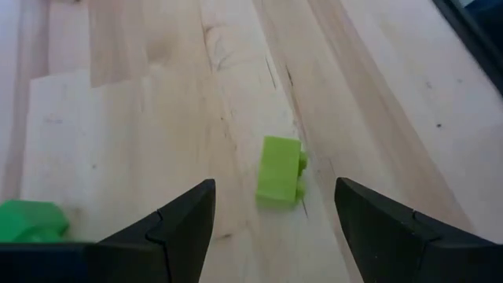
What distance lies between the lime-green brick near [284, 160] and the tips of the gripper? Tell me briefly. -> 0.021 metres from the fingertips.
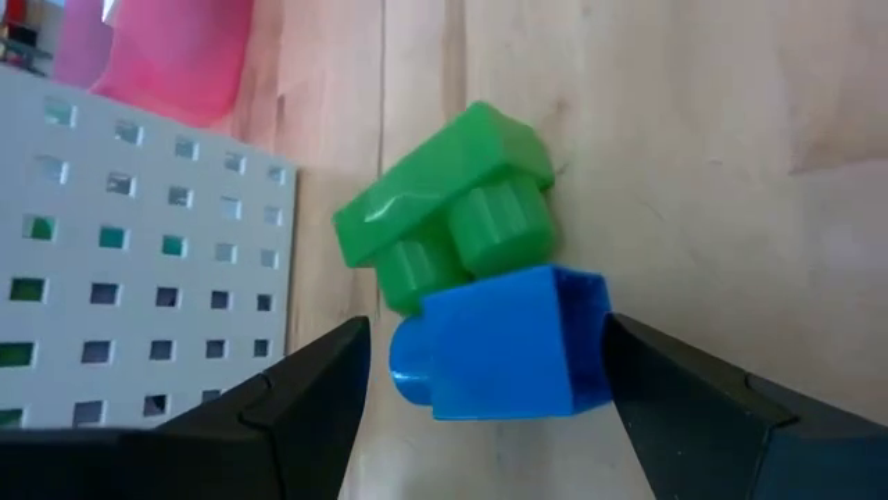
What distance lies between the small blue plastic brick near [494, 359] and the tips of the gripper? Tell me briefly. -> 0.008 metres from the fingertips.
